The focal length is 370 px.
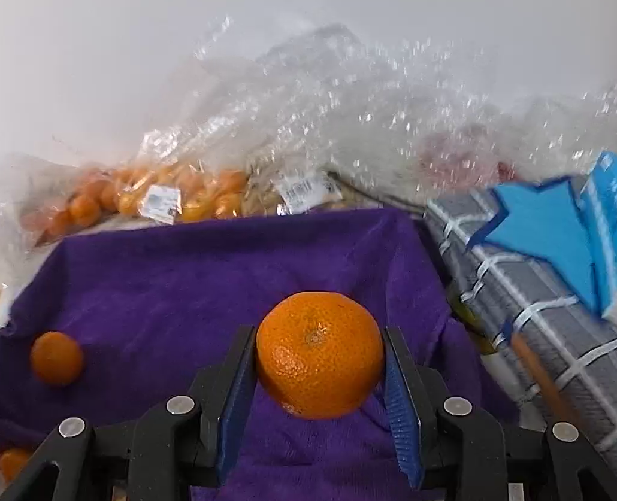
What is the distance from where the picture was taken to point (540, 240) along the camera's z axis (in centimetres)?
23.2

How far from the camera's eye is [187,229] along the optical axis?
307mm

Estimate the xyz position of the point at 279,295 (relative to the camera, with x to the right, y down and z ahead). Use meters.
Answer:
(-0.021, 0.033, 0.270)

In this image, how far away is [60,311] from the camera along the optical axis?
0.900 ft

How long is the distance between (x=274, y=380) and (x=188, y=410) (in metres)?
0.03

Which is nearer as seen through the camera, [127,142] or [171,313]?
[171,313]

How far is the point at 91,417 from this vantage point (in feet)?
0.64

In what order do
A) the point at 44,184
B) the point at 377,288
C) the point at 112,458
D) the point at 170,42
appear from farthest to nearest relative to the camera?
the point at 170,42 > the point at 44,184 > the point at 377,288 > the point at 112,458

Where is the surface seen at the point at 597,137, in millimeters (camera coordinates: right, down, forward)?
(355, -137, 334)

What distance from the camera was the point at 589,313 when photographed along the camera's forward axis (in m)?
0.18

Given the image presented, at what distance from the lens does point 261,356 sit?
10.4cm

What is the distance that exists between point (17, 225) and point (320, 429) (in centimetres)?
36.6

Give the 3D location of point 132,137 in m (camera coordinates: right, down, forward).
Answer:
(-0.237, -0.149, 0.437)

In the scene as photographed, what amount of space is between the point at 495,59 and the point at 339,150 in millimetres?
224

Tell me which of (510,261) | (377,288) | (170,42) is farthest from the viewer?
(170,42)

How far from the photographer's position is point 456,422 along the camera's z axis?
0.235 feet

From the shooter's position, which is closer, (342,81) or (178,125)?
(342,81)

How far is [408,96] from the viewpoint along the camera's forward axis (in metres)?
0.36

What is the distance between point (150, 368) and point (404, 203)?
0.24 m

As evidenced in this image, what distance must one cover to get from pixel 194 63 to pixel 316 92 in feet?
0.51

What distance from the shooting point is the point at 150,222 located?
378mm

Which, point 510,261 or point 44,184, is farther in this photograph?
point 44,184

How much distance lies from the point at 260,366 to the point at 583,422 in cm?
16.1
